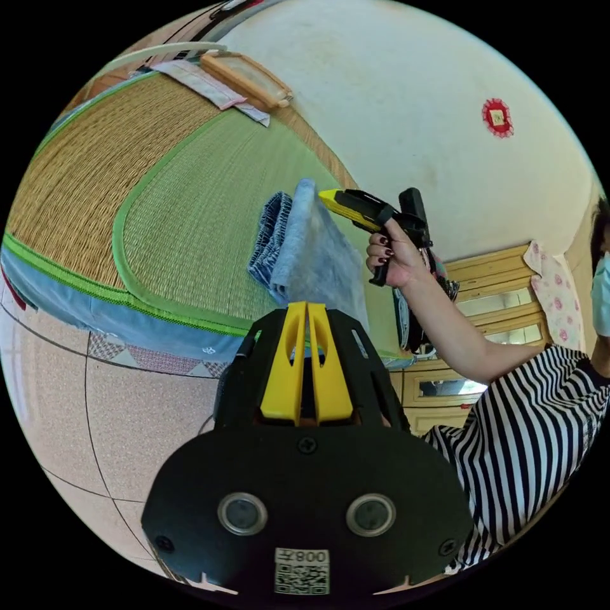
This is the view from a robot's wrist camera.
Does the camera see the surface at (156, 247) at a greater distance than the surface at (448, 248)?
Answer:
No.
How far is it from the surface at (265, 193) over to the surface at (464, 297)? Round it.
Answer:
238 cm.
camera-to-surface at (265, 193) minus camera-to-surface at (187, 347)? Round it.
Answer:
12 cm.
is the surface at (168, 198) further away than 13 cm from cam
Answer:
Yes.
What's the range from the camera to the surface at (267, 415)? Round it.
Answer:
6 cm.
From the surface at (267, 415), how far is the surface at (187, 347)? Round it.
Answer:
27 cm.
